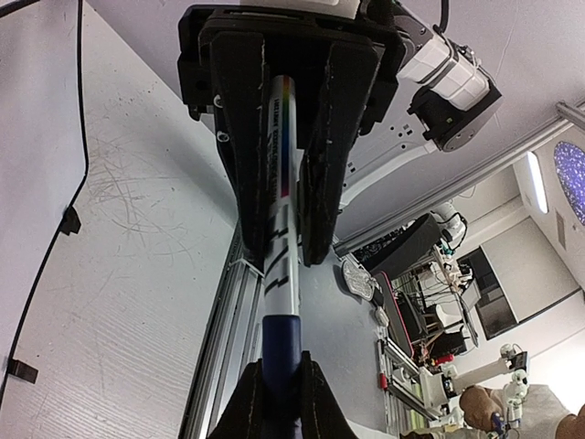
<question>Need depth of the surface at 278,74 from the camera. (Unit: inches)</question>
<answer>4.8</answer>
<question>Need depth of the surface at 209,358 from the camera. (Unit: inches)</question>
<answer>13.6</answer>
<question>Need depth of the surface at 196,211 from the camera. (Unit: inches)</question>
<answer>18.8</answer>
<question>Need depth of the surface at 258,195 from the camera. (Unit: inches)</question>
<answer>3.8</answer>
